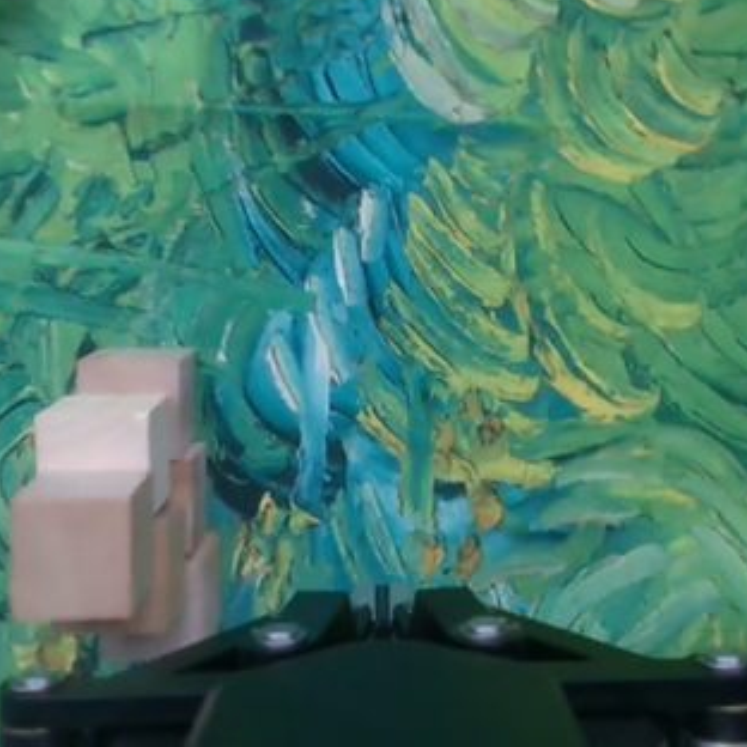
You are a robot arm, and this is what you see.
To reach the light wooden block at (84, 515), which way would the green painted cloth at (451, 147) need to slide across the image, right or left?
Left.
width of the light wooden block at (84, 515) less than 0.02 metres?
No.
